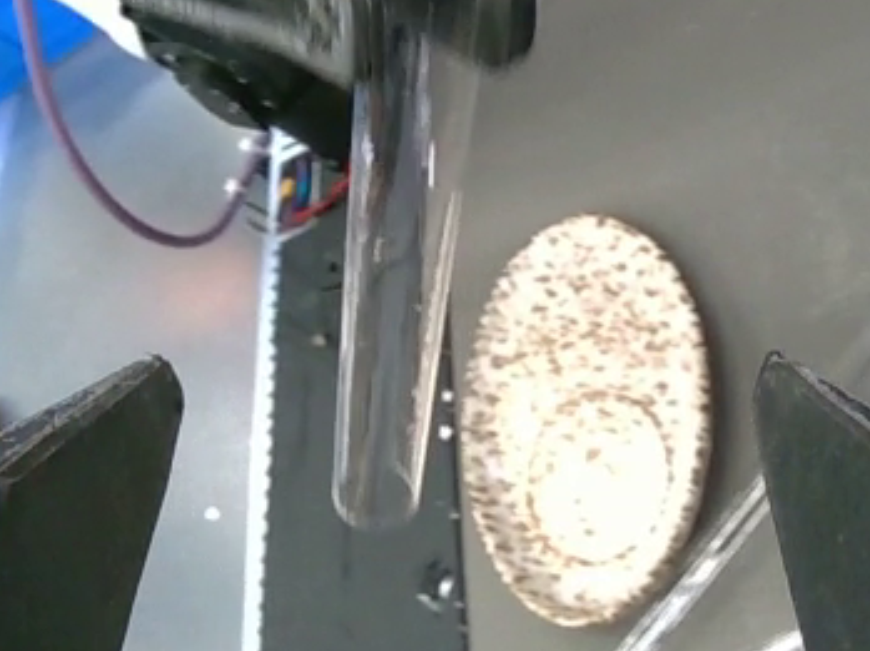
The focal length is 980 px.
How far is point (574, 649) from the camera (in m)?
0.367
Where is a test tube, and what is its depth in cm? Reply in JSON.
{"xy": [417, 135], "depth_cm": 13.0}
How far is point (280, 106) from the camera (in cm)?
47.5
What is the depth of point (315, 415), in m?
0.492
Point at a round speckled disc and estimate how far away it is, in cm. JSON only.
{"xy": [587, 415], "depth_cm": 40.0}
